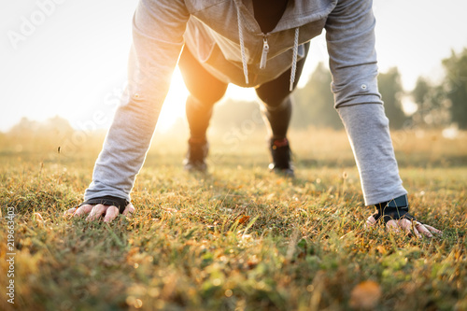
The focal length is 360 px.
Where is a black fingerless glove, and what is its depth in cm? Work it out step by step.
Pixel: (107, 202)
Endpoints: (81, 203), (129, 203)
Apparent size = 129 - 81 = 48 px
True size ≈ 9.5 cm
Depth = focal length · true size / apparent size = 360 · 9.5 / 48 = 71.2 cm
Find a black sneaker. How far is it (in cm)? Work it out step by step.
Pixel: (281, 157)
Endpoints: (277, 139), (286, 176)
Apparent size = √((286 - 277)² + (176 - 139)²) = 38 px
True size ≈ 14.5 cm
Depth = focal length · true size / apparent size = 360 · 14.5 / 38 = 137.4 cm
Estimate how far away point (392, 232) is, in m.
0.699
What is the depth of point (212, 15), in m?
0.749
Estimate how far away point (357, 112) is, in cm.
78.0
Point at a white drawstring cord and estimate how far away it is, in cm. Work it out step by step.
Pixel: (242, 46)
Endpoints: (237, 6), (247, 83)
Apparent size = √((247 - 237)² + (83 - 6)²) = 78 px
True size ≈ 17.8 cm
Depth = focal length · true size / apparent size = 360 · 17.8 / 78 = 82.2 cm
